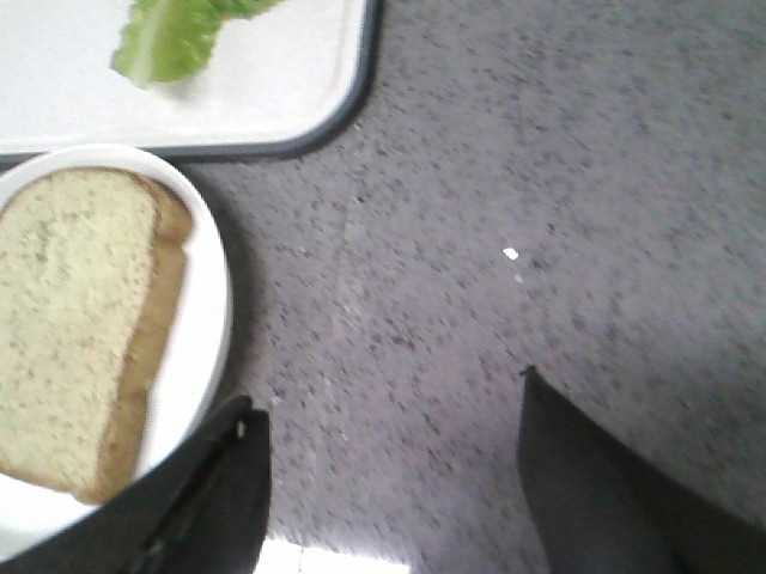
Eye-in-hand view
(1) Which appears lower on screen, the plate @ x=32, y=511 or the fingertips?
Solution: The plate @ x=32, y=511.
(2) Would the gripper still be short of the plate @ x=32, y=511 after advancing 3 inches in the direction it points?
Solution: Yes.
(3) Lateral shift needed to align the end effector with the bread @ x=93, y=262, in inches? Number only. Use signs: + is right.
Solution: -5.1
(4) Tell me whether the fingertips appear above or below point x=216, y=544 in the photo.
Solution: Above.
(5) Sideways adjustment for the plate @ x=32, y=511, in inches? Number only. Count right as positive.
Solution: -5.8
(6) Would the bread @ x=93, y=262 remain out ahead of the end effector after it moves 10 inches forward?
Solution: No.
